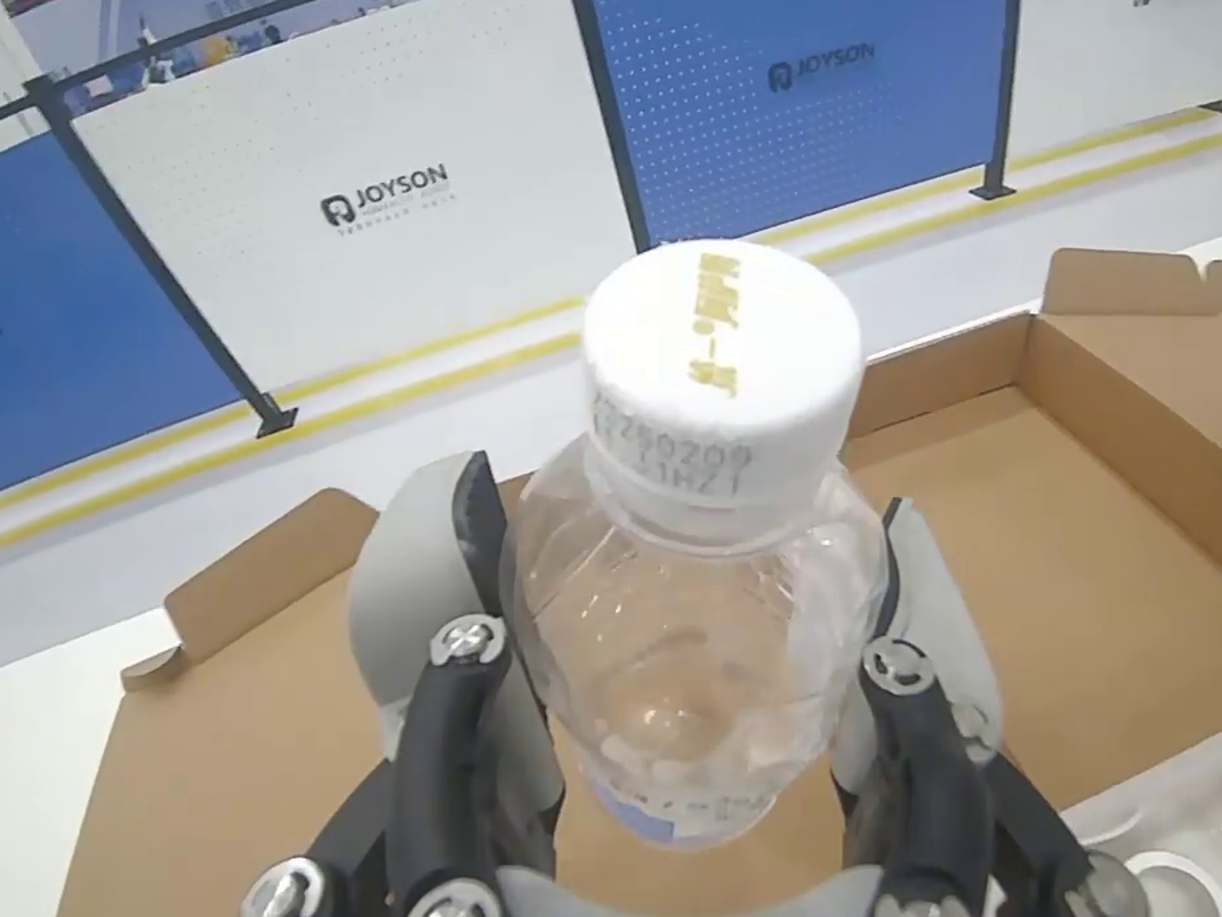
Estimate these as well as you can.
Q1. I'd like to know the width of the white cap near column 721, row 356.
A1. around 1.3 inches

